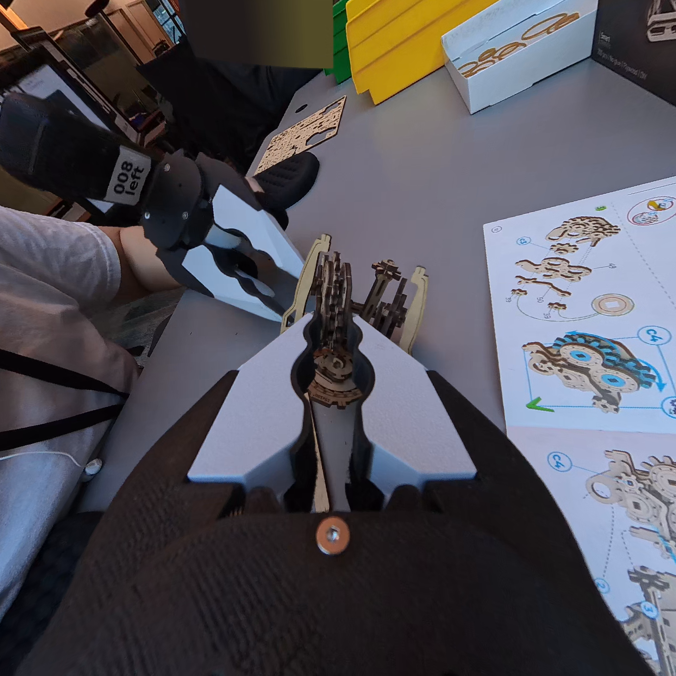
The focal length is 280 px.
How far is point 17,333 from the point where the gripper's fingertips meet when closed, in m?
0.312

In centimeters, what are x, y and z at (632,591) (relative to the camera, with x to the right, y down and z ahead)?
(10.0, 8.6, 9.6)

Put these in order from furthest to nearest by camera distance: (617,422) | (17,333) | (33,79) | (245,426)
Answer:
1. (33,79)
2. (17,333)
3. (617,422)
4. (245,426)

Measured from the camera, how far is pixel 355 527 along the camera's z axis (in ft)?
0.168

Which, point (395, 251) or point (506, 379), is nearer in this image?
point (506, 379)

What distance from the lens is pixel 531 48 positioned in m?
0.261

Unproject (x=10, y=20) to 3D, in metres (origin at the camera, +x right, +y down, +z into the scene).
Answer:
(-4.306, -4.176, 3.732)

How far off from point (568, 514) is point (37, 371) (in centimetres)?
39.5

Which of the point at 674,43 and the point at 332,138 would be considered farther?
the point at 332,138

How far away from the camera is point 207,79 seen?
1.028 meters

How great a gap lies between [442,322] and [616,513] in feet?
0.381

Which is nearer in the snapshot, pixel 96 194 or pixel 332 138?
pixel 96 194

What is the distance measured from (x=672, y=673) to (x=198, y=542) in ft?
0.475

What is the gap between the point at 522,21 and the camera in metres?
0.367

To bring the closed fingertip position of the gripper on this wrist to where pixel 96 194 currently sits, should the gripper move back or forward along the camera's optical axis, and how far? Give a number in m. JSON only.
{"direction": "forward", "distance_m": 0.035}

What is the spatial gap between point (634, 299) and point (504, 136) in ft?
0.676

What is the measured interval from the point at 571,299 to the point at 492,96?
269mm

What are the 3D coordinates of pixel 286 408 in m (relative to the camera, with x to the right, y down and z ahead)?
(-0.015, 0.020, 0.080)

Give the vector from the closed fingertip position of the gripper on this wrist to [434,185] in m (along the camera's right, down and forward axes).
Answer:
(0.094, -0.132, 0.116)

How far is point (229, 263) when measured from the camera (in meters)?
0.226

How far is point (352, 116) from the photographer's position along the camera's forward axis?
476 mm

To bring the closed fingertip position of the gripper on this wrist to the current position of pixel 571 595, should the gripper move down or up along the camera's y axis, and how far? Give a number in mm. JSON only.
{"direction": "down", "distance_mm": 55}

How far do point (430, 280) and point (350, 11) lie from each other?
60.7 centimetres

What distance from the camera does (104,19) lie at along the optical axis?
436.5 centimetres

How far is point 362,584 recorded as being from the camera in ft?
0.146

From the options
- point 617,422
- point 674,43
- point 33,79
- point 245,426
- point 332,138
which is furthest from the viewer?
point 33,79

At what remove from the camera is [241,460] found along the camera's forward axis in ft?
0.219
